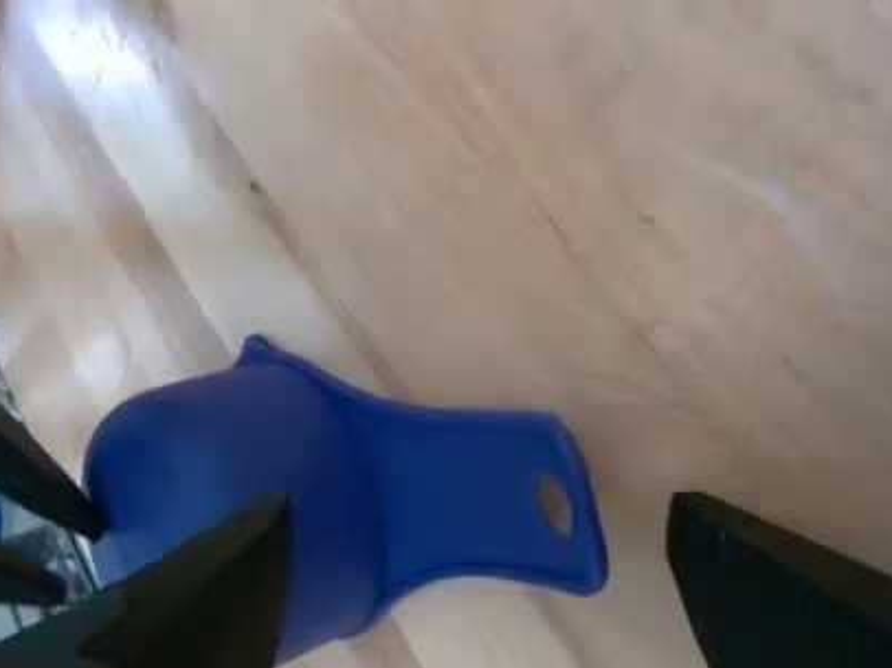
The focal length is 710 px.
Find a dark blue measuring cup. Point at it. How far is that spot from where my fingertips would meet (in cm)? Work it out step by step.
Where the fingertips would meet: pixel (481, 521), depth ≈ 10.9 cm
Dark blue measuring cup: pixel (416, 482), depth ≈ 13.7 cm
Ahead = object depth - fingertip depth = 13.7 - 10.9 = 2.8 cm
Right of the fingertips ≈ -1.0 cm
Down from the fingertips ≈ -0.3 cm
Distance = √(ahead² + right² + down²) = √(2.8² + (-1.0)² + (-0.3)²) = 3.0 cm
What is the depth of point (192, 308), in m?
0.185
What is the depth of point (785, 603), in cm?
7.8
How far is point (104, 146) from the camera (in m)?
0.201
